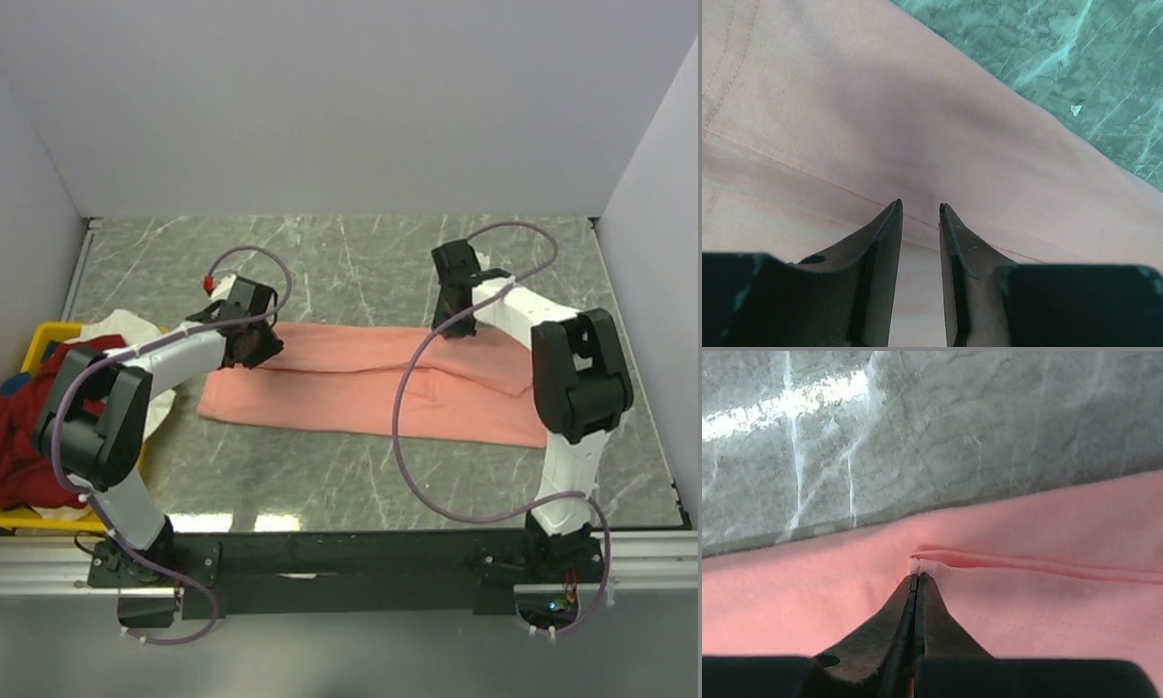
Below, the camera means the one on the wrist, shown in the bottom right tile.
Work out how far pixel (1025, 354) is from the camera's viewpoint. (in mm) around 136 millimetres
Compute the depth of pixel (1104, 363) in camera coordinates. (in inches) around 5.3 inches
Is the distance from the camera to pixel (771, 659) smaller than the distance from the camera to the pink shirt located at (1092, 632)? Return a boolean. true
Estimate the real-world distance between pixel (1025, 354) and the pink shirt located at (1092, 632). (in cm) around 10.7 centimetres
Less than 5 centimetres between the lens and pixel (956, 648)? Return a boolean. false
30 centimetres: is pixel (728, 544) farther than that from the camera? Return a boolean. false
